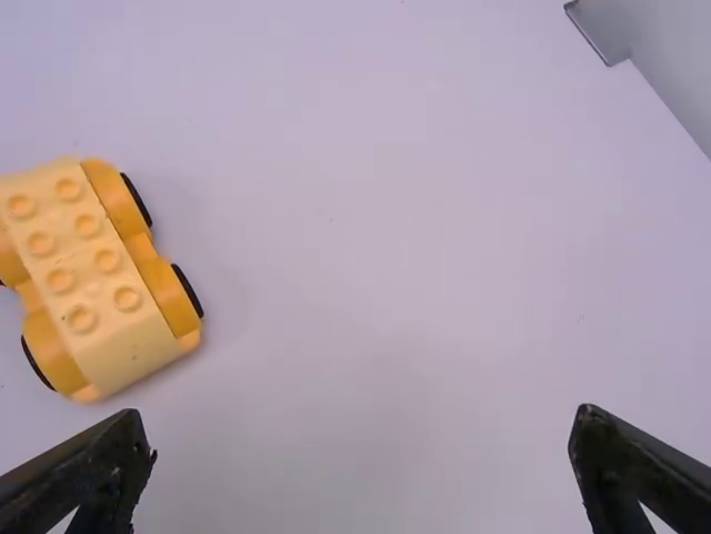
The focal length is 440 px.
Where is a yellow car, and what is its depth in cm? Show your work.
Pixel: (89, 277)
Edge pixels: (29, 169), (140, 379)
Size in pixels = √((140 - 29)² + (379 - 169)²) = 238 px
True size ≈ 8.9 cm
Distance from the camera = focal length · true size / size in pixels = 440 · 8.9 / 238 = 16.5 cm
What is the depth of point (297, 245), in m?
0.225
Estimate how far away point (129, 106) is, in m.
0.222
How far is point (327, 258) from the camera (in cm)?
22.7
